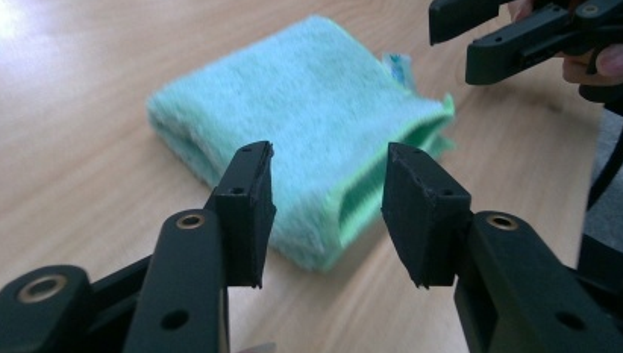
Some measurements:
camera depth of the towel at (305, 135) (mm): 170
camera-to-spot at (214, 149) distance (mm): 156
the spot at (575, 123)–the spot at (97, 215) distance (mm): 318
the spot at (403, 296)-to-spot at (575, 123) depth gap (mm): 97
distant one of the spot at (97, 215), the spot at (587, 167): spot at (587, 167)
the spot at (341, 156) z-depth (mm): 163
